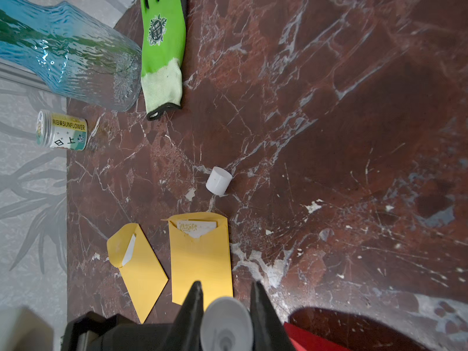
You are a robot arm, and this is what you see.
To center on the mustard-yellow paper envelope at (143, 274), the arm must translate left.
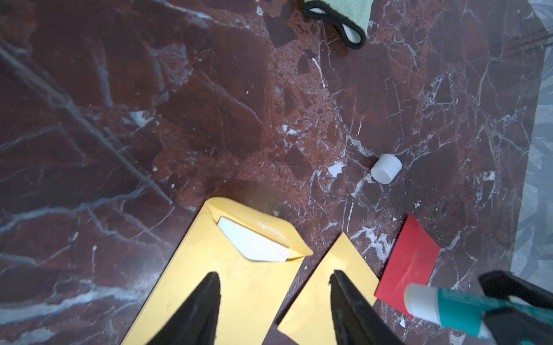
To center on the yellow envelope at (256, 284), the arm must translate left.
